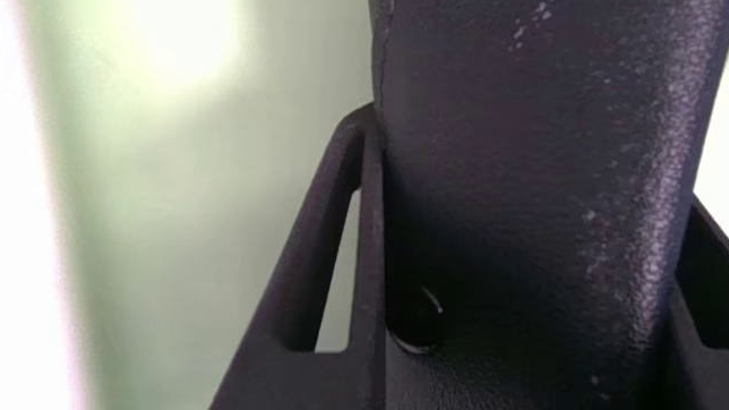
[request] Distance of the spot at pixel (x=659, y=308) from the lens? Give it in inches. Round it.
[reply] 3
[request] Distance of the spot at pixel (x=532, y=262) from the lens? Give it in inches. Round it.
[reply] 3
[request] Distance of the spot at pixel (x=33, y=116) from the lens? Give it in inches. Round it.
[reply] 7
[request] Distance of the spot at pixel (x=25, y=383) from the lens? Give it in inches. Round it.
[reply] 7
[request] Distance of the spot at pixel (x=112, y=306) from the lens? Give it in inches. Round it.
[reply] 7
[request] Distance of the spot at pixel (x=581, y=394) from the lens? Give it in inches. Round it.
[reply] 3
